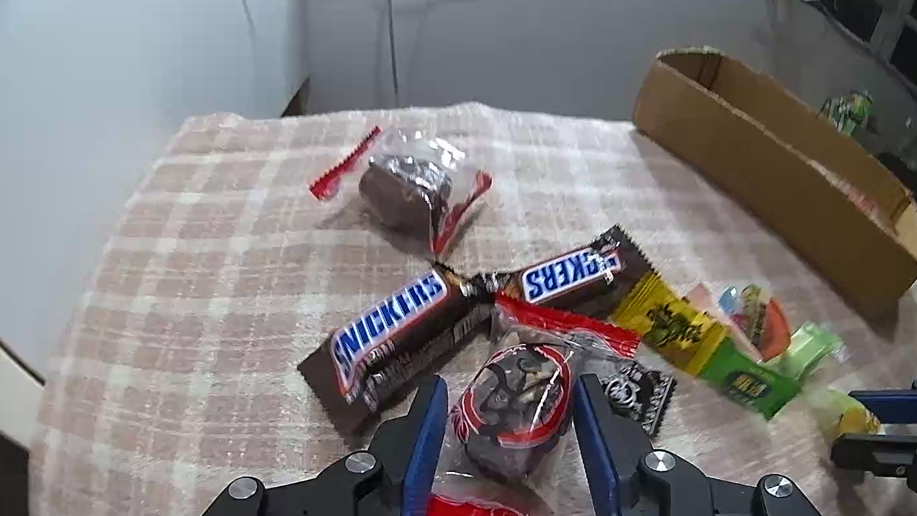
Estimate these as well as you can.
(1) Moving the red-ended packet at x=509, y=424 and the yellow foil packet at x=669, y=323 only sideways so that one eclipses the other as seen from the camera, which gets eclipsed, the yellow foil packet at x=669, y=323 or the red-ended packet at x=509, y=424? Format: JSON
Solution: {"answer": "the yellow foil packet"}
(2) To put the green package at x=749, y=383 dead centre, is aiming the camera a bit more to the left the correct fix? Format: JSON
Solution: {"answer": "no"}
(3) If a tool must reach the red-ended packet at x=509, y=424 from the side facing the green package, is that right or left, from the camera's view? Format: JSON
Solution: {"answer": "right"}
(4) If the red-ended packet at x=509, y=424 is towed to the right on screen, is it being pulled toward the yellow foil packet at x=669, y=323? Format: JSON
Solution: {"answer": "yes"}
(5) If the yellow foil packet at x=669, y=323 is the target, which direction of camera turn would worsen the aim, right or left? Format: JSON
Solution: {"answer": "left"}
